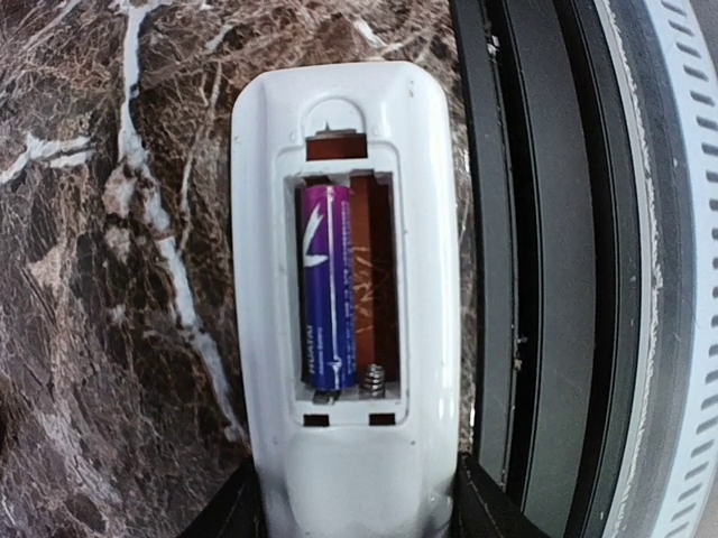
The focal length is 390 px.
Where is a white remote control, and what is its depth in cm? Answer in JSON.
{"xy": [348, 471], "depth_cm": 7.5}
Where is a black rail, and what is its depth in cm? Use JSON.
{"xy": [527, 281], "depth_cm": 9.8}
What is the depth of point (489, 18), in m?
0.097
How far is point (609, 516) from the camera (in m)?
0.099
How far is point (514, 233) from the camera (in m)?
0.097
